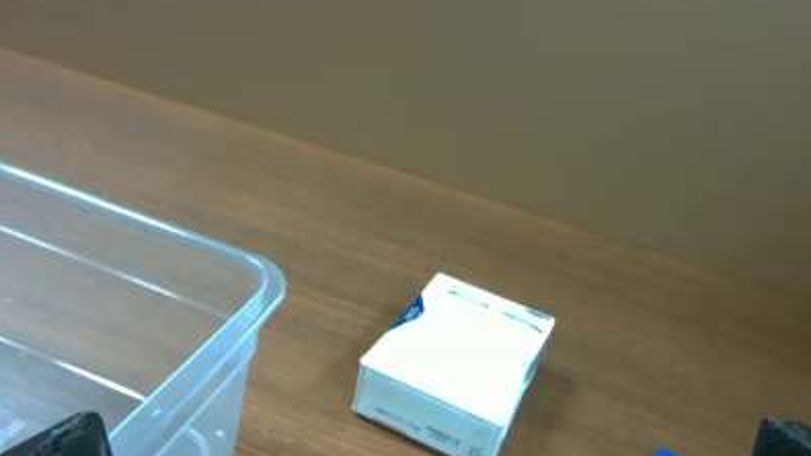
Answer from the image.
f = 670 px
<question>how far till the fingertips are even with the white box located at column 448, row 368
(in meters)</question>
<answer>0.207m.</answer>
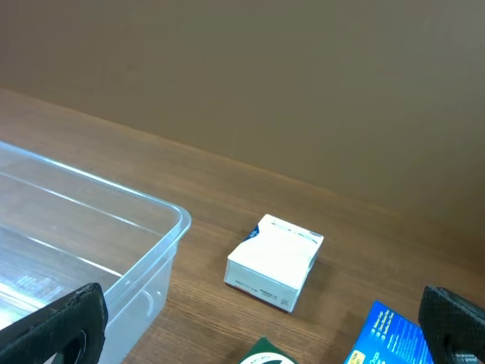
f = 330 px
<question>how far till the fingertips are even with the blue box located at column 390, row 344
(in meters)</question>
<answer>0.130m.</answer>
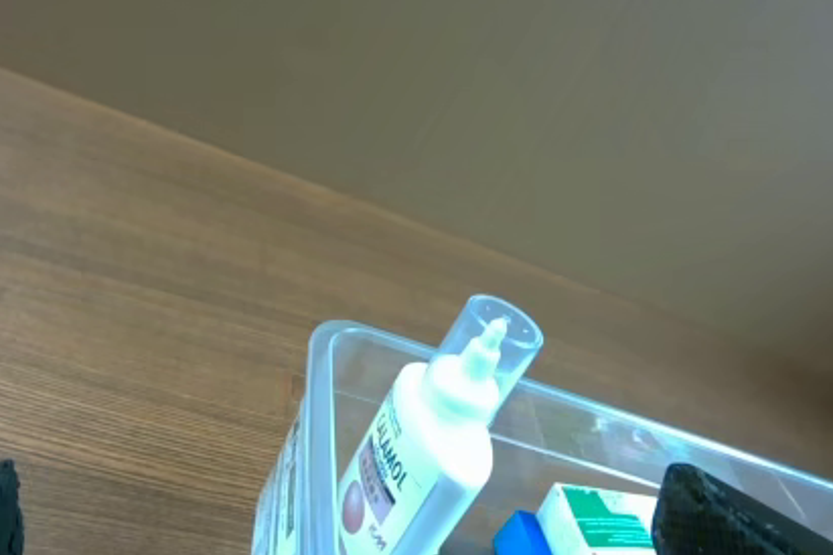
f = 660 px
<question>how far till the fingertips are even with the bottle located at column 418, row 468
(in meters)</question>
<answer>0.106m.</answer>
